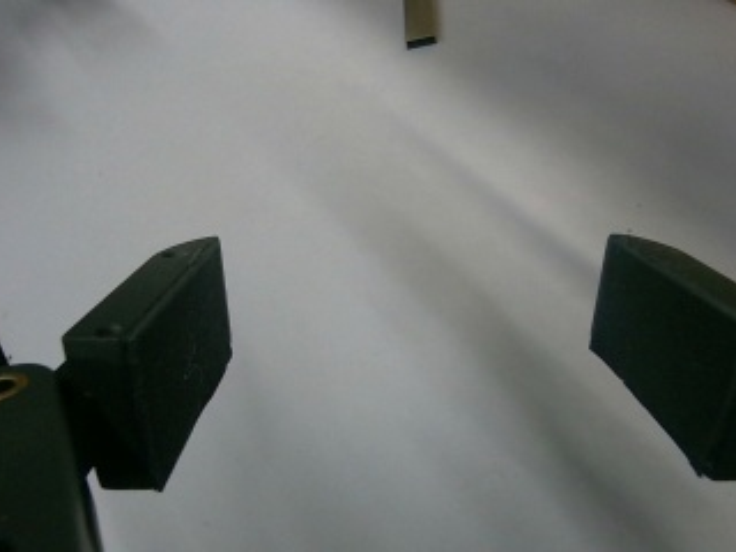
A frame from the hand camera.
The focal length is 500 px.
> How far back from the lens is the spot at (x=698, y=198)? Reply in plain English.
The range from the camera to the spot at (x=698, y=198) is 5.7 in.
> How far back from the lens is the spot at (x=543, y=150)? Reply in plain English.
The range from the camera to the spot at (x=543, y=150) is 6.5 in.
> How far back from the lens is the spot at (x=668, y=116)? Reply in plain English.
The range from the camera to the spot at (x=668, y=116) is 6.2 in.
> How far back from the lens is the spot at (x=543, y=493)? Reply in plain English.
The range from the camera to the spot at (x=543, y=493) is 4.9 in.
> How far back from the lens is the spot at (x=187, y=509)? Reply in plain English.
The range from the camera to the spot at (x=187, y=509) is 5.8 in.
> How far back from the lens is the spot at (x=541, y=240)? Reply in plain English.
The range from the camera to the spot at (x=541, y=240) is 6.0 in.
